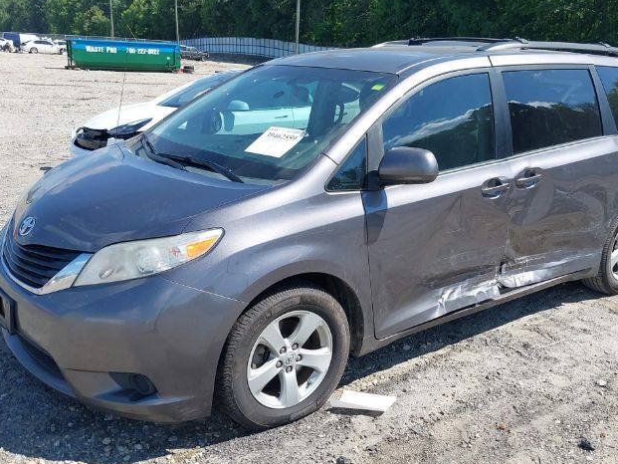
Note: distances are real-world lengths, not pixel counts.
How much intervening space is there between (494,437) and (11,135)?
462 inches

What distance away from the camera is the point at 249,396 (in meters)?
3.40

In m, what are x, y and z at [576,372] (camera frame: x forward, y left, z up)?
(4.30, -1.68, -0.88)

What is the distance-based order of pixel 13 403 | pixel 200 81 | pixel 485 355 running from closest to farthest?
pixel 13 403 < pixel 485 355 < pixel 200 81

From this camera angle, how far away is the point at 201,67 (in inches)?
2129

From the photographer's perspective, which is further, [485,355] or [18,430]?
[485,355]

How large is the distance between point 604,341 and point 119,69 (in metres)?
39.7

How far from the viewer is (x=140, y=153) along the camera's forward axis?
4.29m

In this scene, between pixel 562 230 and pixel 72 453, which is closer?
pixel 72 453

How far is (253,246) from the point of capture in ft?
10.7

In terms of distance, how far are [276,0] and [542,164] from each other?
244ft

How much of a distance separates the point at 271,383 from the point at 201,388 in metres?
0.44

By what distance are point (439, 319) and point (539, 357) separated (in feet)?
2.90

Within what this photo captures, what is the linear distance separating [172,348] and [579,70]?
11.6 ft

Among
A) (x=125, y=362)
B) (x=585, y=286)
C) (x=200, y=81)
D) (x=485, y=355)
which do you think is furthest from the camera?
(x=200, y=81)

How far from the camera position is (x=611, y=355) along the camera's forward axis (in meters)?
4.55

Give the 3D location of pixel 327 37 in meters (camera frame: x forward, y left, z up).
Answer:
(74.33, -2.02, 20.51)

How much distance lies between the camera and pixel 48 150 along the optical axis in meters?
11.5

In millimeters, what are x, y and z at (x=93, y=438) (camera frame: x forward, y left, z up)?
(3468, 1047, -1004)

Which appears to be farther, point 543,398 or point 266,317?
point 543,398

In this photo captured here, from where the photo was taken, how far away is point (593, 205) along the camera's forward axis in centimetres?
491

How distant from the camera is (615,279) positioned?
546 centimetres

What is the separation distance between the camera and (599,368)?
4.36 metres
